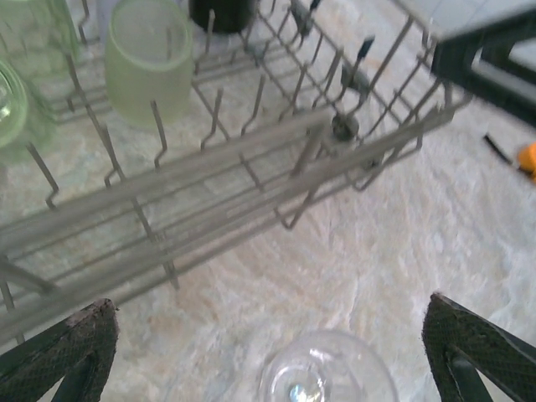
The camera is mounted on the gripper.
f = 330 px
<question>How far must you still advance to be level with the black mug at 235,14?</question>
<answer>about 0.354 metres</answer>
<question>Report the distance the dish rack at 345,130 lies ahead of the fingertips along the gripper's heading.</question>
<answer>about 0.306 metres</answer>
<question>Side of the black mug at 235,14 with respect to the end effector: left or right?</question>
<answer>left</answer>
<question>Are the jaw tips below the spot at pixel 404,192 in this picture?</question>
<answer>yes</answer>
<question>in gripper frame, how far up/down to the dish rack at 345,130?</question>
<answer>0.027 metres down</answer>
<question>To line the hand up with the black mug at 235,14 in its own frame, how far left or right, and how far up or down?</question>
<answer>0.038 metres left and 0.092 metres up</answer>
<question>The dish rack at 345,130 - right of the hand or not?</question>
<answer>yes</answer>
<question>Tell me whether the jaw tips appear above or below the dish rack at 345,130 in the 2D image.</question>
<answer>below</answer>
